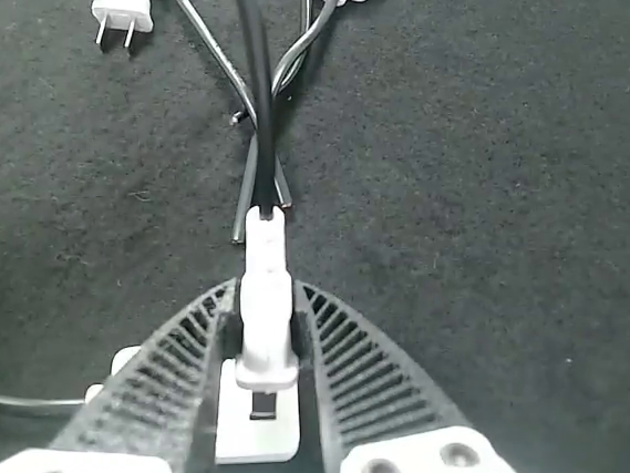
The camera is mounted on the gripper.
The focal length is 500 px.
Going straight from the white outlet socket at [249, 438] to point [153, 244] covers 0.074 m.
The distance from the camera to the white two-prong plug at [265, 332] is 0.120 m.
From where the picture was taken, point [151, 364] is about 0.097 m away.
Weighing the white outlet socket at [249, 438] against point [27, 314] for camera distance, the nearer is the white outlet socket at [249, 438].
A straight line from the white two-prong plug at [265, 332] to point [602, 324] would be 0.110 m long.
